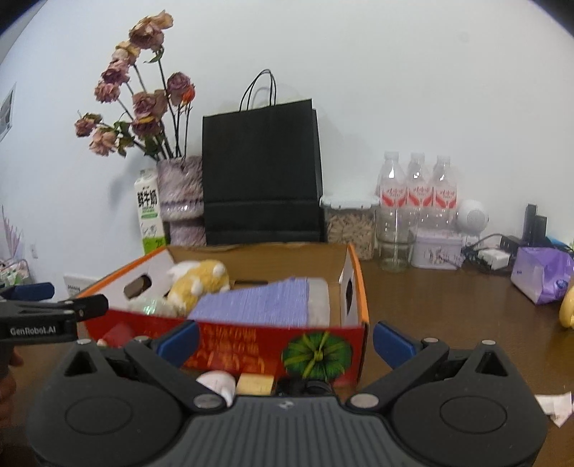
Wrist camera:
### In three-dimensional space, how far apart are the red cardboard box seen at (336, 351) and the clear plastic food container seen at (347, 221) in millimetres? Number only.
351

